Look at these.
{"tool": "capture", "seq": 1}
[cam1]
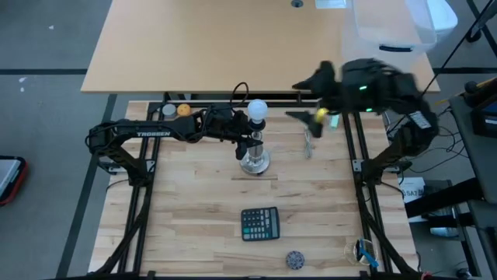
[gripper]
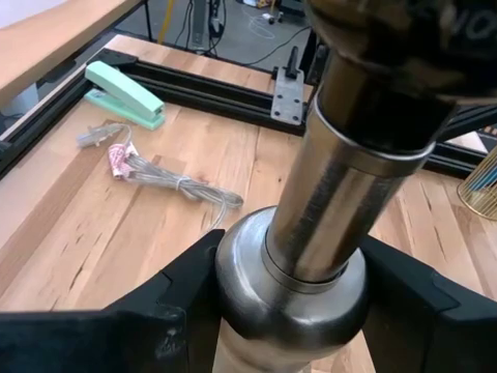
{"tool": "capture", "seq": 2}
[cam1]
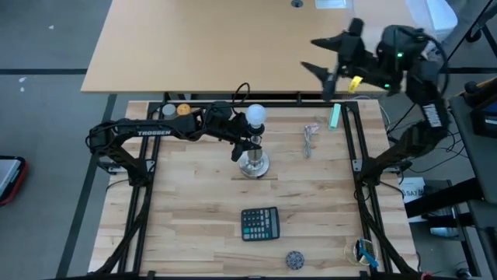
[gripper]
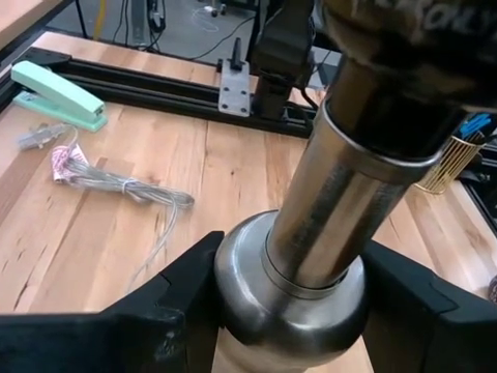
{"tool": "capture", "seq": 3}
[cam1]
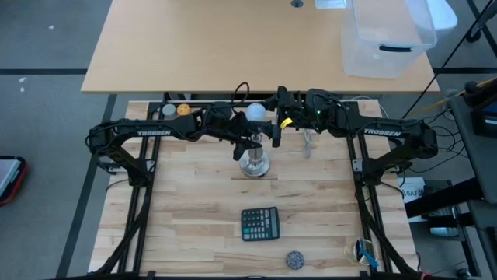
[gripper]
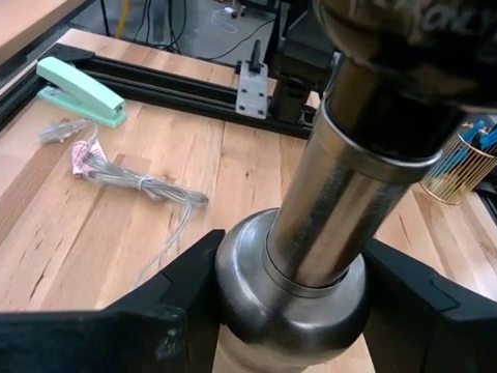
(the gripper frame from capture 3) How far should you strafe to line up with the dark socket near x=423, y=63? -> 10 mm to the right.
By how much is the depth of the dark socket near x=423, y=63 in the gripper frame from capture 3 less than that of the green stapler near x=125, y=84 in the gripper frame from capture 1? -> 373 mm.
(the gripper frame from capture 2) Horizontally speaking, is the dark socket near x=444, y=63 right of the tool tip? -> Yes.
